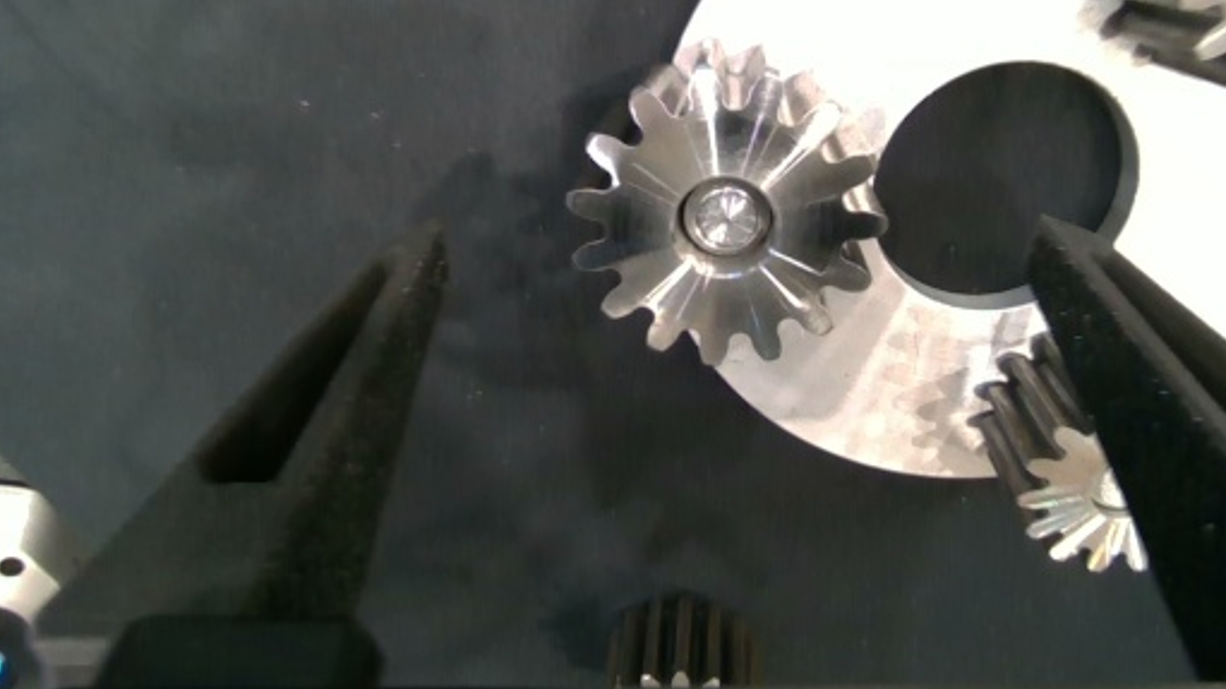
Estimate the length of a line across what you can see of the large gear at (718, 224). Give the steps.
Actual span ≈ 4.2 cm
Opposite edges: (652, 311), (820, 92)
Span in the image = √((820 − 652)² + (311 − 92)²) = 276 px
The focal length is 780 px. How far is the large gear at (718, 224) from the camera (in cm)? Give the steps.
Depth = focal length × actual span / span in the image = 780 × 4.2 / 276 = 11.9 cm
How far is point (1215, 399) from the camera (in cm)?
9.1
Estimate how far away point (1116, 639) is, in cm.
20.7
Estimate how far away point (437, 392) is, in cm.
18.6
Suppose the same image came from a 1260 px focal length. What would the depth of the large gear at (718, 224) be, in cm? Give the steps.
Depth = focal length × actual span / span in the image = 1260 × 4.2 / 276 = 19.2 cm
